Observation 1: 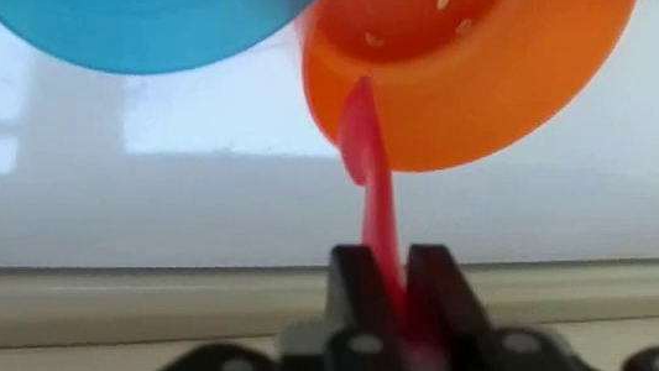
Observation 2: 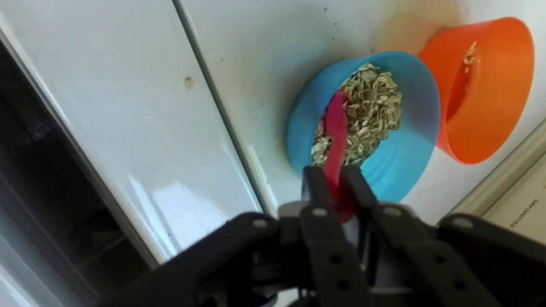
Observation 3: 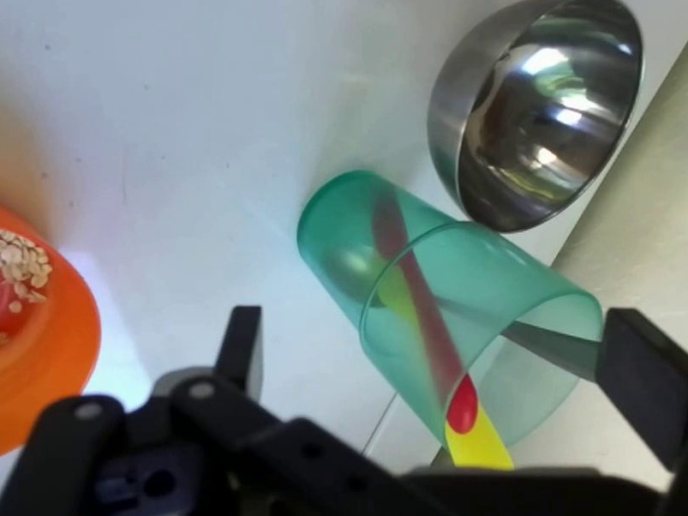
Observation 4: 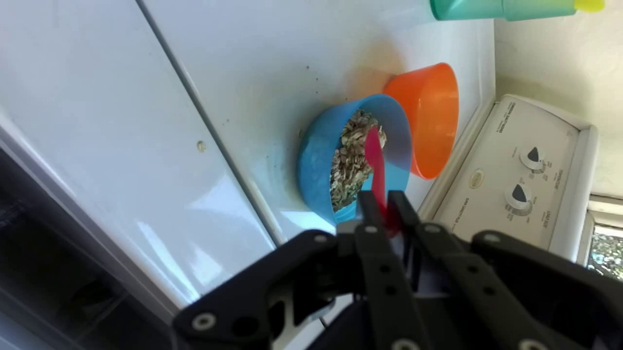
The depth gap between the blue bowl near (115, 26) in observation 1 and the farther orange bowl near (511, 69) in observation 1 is 82 mm.
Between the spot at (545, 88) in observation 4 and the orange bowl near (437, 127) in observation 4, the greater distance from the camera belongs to the spot at (545, 88) in observation 4.
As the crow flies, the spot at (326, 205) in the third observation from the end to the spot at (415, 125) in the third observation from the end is 215 mm.
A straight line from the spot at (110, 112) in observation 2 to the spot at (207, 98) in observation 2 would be 59 mm long.
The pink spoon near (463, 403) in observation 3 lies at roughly 246 mm from the camera.
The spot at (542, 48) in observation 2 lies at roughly 480 mm from the camera.
